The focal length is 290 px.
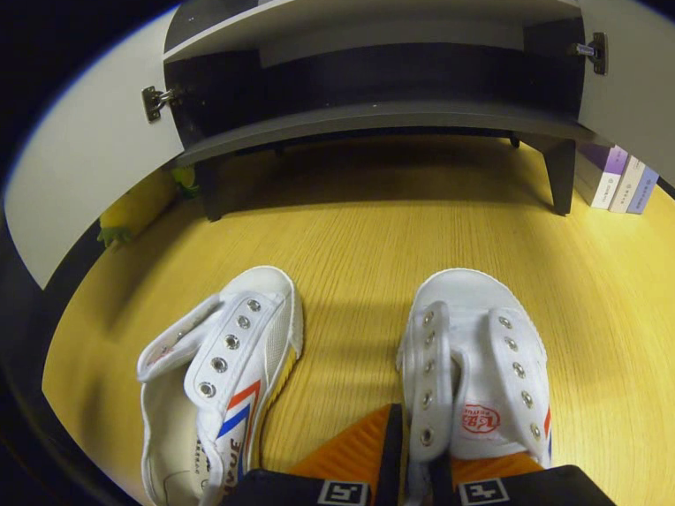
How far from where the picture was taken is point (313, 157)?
0.496 m

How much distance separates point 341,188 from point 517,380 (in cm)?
33.7

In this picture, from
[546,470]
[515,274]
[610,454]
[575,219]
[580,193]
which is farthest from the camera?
[580,193]

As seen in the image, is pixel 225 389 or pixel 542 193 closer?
pixel 225 389

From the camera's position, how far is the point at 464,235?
10.05 inches

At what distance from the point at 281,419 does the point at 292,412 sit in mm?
11

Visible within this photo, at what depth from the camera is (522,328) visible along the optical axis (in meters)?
0.115

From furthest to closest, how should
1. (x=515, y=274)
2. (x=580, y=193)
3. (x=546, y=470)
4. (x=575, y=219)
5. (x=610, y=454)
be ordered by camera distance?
(x=580, y=193), (x=575, y=219), (x=515, y=274), (x=610, y=454), (x=546, y=470)

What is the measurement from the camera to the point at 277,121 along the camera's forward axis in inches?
11.38

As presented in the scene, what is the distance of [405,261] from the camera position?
0.245 m

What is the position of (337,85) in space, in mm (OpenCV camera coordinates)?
(-26, -372, 462)

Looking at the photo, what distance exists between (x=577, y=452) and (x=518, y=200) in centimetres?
30.6

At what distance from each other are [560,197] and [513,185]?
0.270 feet

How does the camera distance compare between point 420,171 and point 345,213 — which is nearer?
point 345,213

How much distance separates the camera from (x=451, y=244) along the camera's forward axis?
249 mm

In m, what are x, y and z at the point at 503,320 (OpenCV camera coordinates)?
(0.080, 0.037, 0.116)

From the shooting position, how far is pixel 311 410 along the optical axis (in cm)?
16.1

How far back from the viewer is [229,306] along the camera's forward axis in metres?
0.167

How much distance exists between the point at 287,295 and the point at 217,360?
79mm

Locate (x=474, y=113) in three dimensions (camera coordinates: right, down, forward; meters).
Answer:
(0.109, -0.146, 0.200)

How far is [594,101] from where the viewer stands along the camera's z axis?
5.08 inches

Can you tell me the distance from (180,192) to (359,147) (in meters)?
0.350

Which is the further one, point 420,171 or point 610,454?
point 420,171
